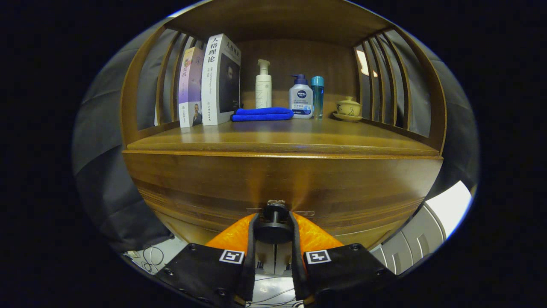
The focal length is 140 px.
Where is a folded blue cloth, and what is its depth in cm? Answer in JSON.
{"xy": [262, 114], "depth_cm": 28.7}
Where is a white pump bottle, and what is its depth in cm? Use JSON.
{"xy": [263, 84], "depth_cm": 31.9}
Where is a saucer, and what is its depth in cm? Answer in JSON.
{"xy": [348, 118], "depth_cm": 32.2}
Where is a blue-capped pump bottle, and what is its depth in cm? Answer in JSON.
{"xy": [301, 97], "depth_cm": 30.9}
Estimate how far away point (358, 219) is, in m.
0.143
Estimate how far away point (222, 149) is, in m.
0.120
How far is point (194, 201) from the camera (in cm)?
14.4
